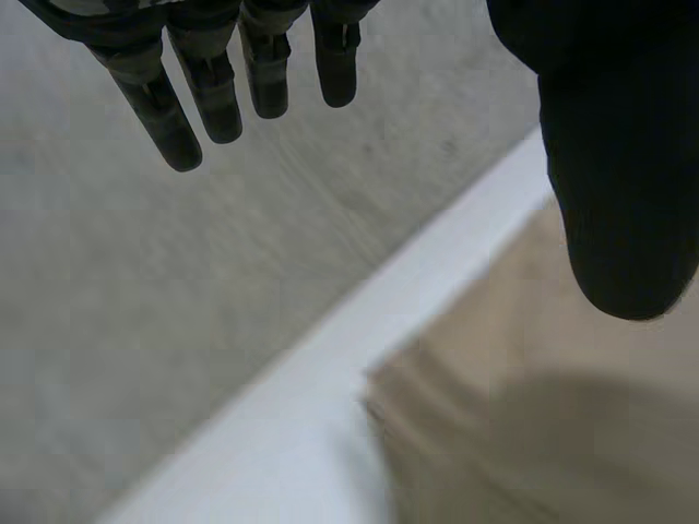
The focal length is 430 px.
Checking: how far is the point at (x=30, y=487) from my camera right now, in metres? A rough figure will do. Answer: 0.49m
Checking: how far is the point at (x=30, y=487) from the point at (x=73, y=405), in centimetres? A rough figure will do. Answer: 10cm
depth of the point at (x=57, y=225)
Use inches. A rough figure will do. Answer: 19in
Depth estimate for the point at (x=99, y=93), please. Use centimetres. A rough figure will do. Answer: 51cm
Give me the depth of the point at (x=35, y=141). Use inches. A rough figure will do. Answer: 19in
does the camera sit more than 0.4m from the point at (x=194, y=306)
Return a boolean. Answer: True
